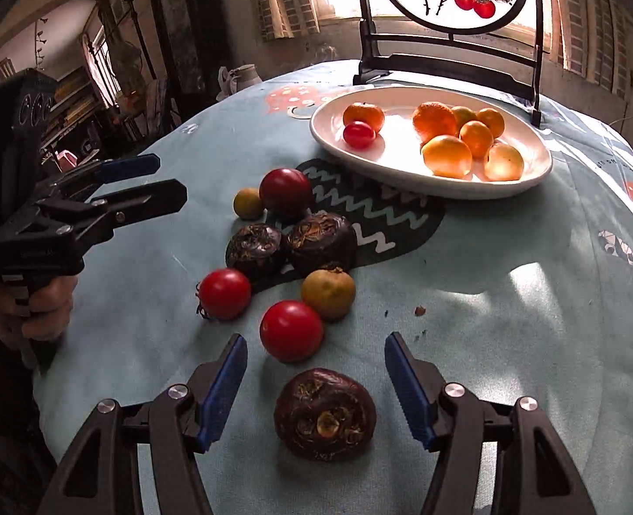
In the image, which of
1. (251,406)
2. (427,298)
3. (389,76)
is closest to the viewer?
(251,406)

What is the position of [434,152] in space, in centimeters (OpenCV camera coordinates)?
(9.1, -8.2, 18.4)

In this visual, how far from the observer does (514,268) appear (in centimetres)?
13.9

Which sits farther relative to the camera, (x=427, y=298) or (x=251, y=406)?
(x=427, y=298)

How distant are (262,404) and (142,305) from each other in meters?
0.127

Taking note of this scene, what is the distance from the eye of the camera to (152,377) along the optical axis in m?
0.135

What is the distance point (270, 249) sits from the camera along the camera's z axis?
16.6 cm

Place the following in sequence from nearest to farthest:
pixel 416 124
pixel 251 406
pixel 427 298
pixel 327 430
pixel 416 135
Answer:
pixel 327 430, pixel 251 406, pixel 427 298, pixel 416 124, pixel 416 135

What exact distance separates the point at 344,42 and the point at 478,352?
4.349 ft

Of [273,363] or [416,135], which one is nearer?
[273,363]

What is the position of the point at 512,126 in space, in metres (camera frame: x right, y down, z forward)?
(0.237, -0.163, 0.234)

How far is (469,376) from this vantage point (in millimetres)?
109

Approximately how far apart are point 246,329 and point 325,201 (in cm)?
12.0

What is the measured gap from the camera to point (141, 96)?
1873 mm

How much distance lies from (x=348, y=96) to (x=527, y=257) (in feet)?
0.926

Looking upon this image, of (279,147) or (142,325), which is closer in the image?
(142,325)

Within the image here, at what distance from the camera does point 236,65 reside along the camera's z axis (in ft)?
4.323

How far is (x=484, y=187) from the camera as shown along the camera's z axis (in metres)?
0.150

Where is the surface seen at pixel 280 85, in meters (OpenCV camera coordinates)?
(-0.075, -0.359, 0.478)

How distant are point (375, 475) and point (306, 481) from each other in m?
0.031

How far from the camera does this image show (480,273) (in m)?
0.145

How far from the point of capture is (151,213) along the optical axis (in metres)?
0.117

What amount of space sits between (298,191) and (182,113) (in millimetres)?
2003
